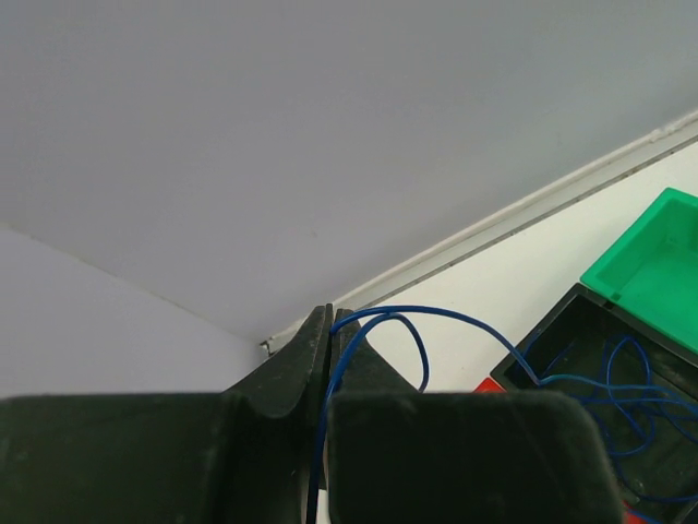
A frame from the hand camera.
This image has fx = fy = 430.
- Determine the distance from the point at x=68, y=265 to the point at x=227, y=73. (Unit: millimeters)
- The distance from the point at x=68, y=265 to the point at x=227, y=73 is 271 mm.
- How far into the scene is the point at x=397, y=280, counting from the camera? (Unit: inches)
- The estimated depth of the point at x=397, y=280 from the camera is 23.8 in.
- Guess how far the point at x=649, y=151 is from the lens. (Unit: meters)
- The point at x=649, y=151 sits 0.503 m from the camera.
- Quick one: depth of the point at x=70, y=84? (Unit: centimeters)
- The camera is separated from the point at x=70, y=84 by 33.3 cm.
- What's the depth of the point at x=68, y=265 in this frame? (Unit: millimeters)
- Along the camera's viewing axis, the point at x=68, y=265 is 449 mm out.
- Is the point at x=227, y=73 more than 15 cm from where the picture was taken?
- Yes
